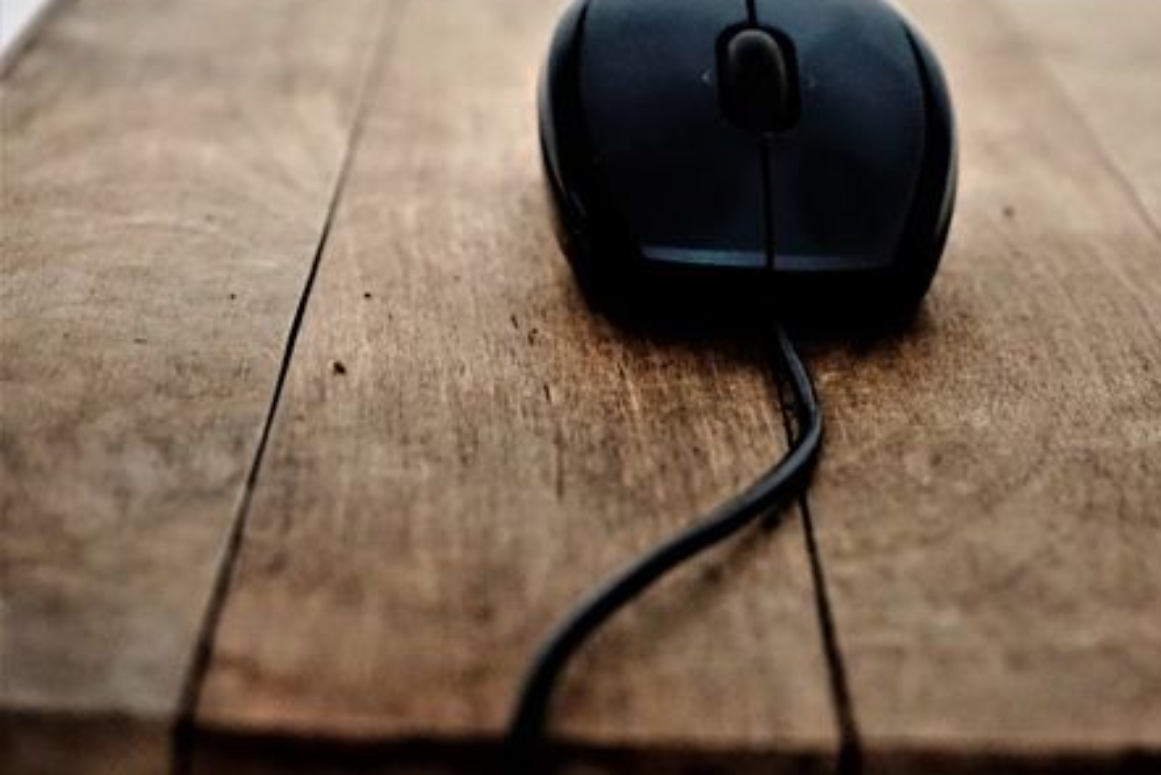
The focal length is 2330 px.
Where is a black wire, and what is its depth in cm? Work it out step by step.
Location: (671, 555)
Edges: (508, 739), (818, 403)
Span in the image = √((818 − 508)² + (739 − 403)²) = 457 px
Physical span ≈ 5.8 cm
Depth = focal length × physical span ÷ span in the image = 2330 × 5.8 ÷ 457 = 29.6 cm
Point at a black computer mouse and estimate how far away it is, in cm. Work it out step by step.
Location: (744, 140)
Edges: (545, 72), (949, 208)
Span in the image = √((949 − 545)² + (208 − 72)²) = 426 px
Physical span ≈ 6.4 cm
Depth = focal length × physical span ÷ span in the image = 2330 × 6.4 ÷ 426 = 35.0 cm
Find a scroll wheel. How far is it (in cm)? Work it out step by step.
Location: (757, 82)
Edges: (744, 30), (768, 132)
Span in the image = √((768 − 744)² + (132 − 30)²) = 105 px
Physical span ≈ 1.6 cm
Depth = focal length × physical span ÷ span in the image = 2330 × 1.6 ÷ 105 = 35.5 cm
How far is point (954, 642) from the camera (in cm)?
29.4
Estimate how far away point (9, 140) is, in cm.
40.2
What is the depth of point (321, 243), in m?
0.375
